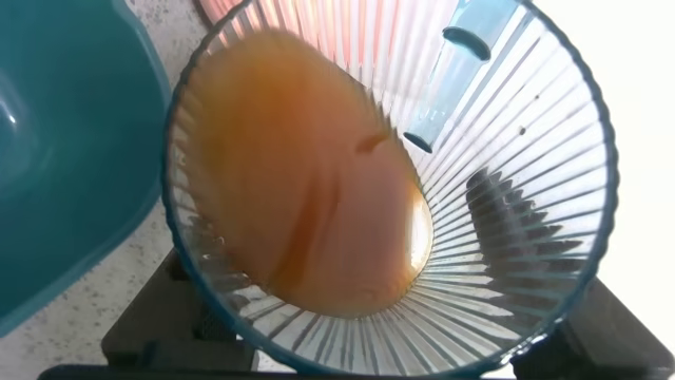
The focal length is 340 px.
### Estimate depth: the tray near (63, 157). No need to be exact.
17 cm.

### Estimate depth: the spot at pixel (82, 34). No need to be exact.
15 cm.

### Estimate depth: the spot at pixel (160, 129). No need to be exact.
15 cm.

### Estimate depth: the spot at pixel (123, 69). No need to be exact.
15 cm.

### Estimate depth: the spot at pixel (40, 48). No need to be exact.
15 cm.

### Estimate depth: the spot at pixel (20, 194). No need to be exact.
16 cm.

